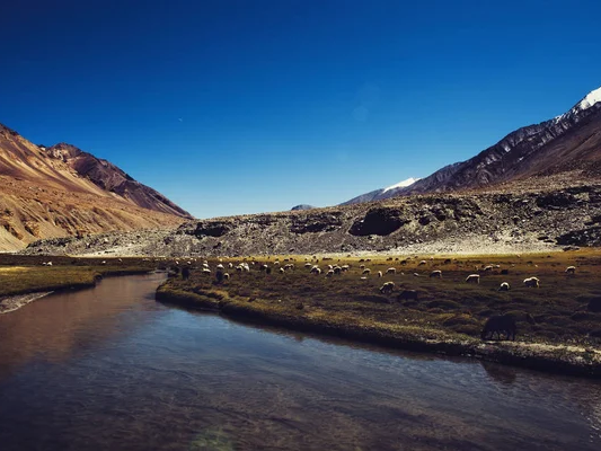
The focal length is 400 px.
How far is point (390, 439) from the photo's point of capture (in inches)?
661

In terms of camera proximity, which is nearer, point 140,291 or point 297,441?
point 297,441

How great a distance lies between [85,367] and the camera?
25.2 m

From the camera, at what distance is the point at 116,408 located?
767 inches

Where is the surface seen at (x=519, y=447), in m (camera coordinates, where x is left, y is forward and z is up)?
(-8.92, 16.26, -9.04)

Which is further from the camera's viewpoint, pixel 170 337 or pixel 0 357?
pixel 170 337

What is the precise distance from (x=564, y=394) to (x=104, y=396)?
24302 mm

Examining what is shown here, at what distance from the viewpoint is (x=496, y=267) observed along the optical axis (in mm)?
53637

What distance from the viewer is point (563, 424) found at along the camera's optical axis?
59.7ft

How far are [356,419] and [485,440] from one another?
17.9 ft

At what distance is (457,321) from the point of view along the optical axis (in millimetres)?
31308

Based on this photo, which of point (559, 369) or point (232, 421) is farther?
point (559, 369)

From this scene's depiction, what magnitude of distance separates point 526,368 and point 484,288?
16090 mm

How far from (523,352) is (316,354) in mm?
13697

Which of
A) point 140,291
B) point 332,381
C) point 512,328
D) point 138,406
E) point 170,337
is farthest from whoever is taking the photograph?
point 140,291

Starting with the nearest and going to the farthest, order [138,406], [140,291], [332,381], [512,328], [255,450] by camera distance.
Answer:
[255,450]
[138,406]
[332,381]
[512,328]
[140,291]

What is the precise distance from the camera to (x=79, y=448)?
15926 millimetres

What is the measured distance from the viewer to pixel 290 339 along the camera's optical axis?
32783 mm

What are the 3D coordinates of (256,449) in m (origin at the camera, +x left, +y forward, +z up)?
(1.74, 15.96, -8.90)

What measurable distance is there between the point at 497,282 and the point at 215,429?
116 ft

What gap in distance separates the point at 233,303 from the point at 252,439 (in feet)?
89.6

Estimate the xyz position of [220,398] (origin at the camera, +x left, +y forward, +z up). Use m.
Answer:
(4.15, 20.88, -9.00)

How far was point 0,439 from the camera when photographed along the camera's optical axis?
1645 centimetres
